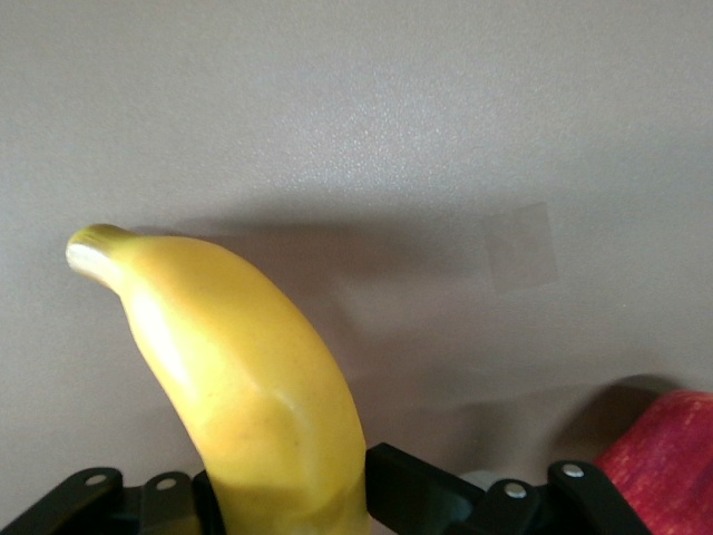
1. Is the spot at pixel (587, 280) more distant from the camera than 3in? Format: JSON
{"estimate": true}
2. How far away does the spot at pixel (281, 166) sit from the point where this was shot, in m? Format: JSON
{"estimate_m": 0.147}
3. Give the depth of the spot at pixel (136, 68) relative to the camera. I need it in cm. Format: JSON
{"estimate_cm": 14.1}
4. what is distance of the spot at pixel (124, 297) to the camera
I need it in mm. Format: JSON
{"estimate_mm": 114}
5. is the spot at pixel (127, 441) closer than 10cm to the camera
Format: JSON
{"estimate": false}
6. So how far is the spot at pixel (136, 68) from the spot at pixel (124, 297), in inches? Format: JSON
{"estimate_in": 3.1}
